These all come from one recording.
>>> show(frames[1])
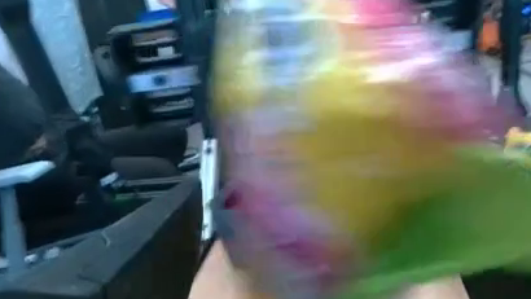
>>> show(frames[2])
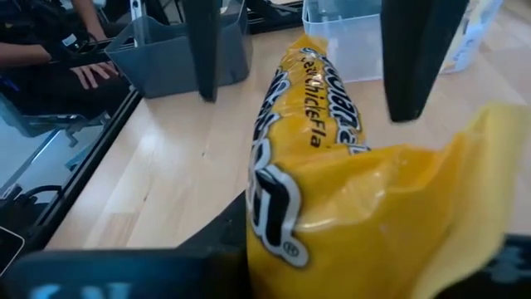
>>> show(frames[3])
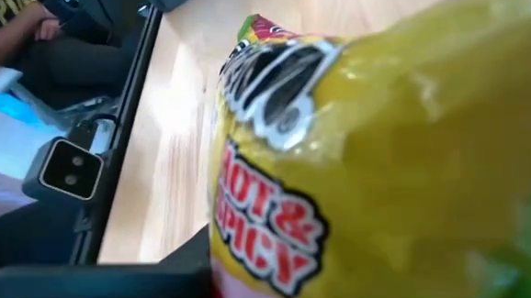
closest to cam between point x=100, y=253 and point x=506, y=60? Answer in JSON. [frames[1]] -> {"answer": "point x=100, y=253"}
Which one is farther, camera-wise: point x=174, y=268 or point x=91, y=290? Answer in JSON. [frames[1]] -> {"answer": "point x=174, y=268"}
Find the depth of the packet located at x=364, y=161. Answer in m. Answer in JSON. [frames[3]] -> {"answer_m": 0.049}
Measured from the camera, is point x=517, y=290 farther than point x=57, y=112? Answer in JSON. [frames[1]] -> {"answer": false}
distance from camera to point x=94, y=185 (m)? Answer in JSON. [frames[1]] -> {"answer_m": 0.717}
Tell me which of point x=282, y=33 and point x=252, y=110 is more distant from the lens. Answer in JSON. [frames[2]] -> {"answer": "point x=282, y=33"}
